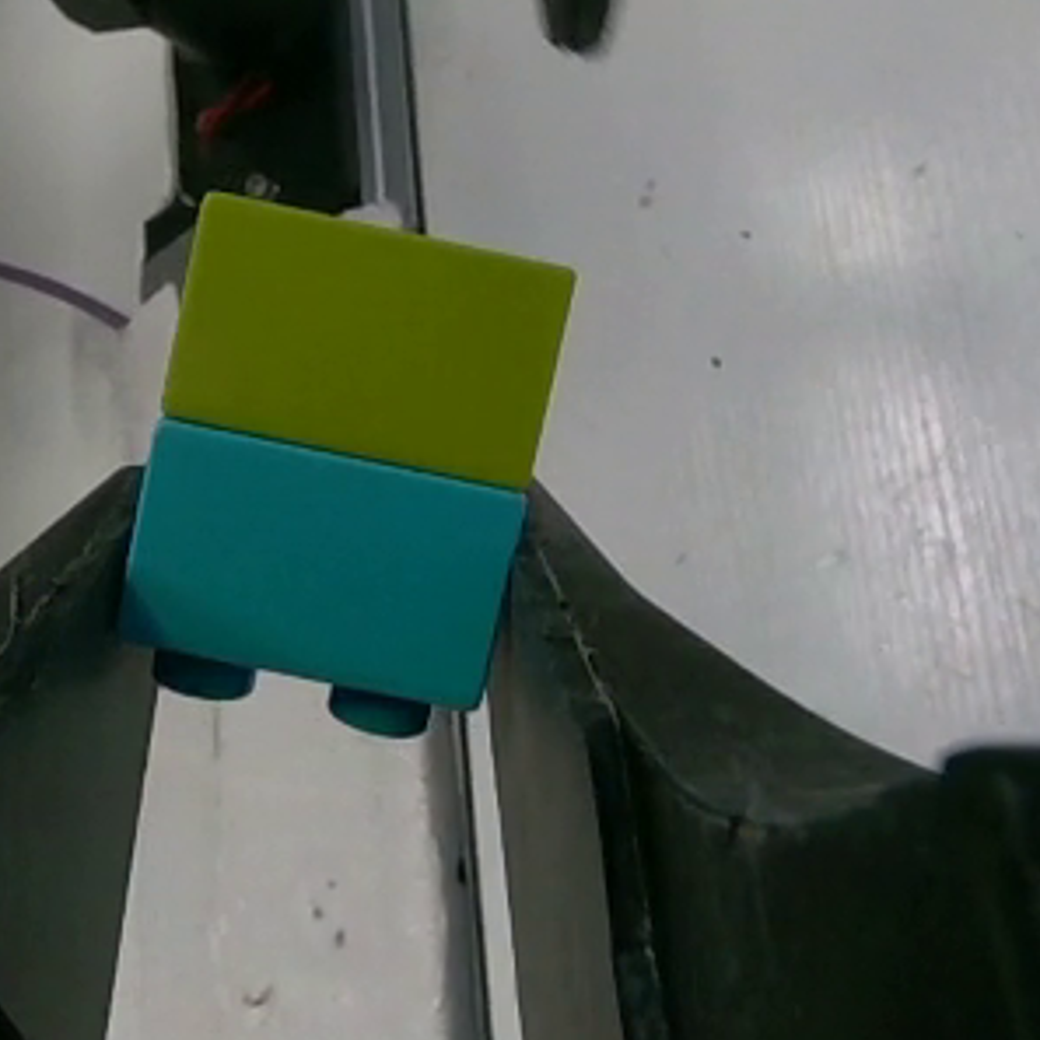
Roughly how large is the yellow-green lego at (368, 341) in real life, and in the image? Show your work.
Real size ≈ 3.0 cm
Edge pixels: (188, 304), (551, 380)
Apparent size = √((551 - 188)² + (380 - 304)²) = 371 px
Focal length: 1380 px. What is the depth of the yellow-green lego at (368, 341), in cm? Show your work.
Depth = focal length × real size / apparent size = 1380 × 3.0 / 371 = 11.2 cm
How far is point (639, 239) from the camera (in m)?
0.42
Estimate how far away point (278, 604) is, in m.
0.11
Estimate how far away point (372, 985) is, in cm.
40.3
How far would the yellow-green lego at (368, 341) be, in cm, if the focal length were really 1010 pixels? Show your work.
Depth = focal length × real size / apparent size = 1010 × 3.0 / 371 = 8.2 cm
